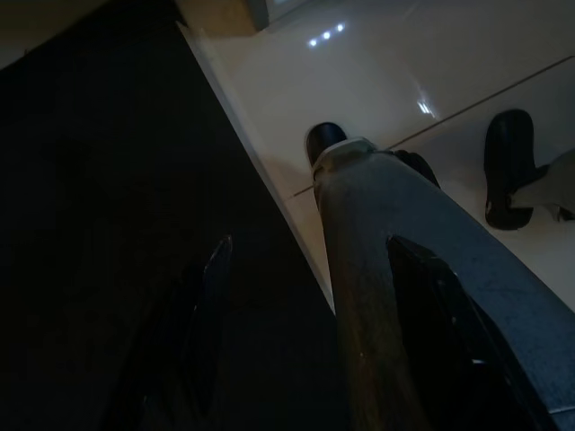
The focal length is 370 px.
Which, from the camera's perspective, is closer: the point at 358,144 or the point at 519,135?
the point at 358,144

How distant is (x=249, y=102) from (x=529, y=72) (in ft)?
1.418

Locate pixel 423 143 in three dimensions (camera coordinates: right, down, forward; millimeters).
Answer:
(209, -110, 573)

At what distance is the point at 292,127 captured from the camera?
1.874 ft

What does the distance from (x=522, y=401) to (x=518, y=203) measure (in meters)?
0.543

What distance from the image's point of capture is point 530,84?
0.558 meters

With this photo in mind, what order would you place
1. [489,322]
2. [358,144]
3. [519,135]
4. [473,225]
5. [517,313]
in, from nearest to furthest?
[489,322], [517,313], [473,225], [358,144], [519,135]

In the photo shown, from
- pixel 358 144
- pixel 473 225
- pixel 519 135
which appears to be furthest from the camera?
pixel 519 135

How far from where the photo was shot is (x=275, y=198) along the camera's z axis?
0.586m

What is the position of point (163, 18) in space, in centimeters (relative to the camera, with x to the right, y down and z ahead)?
(-19.1, -29.1, 54.3)

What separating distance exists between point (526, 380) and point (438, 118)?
0.564 m

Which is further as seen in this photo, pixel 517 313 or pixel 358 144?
pixel 358 144

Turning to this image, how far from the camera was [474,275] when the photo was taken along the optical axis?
11.7 centimetres

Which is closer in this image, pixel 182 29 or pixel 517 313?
pixel 517 313

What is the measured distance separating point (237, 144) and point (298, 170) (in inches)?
4.10

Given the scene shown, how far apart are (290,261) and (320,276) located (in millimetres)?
55

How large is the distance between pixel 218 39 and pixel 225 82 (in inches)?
2.49

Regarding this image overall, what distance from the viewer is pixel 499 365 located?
67 millimetres

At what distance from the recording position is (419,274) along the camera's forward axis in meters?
0.090

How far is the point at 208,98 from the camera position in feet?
1.842

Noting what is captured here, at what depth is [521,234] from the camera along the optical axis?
59.5 centimetres

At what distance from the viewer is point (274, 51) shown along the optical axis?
553 mm

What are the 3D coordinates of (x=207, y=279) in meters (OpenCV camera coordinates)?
(-0.021, 0.016, 0.090)
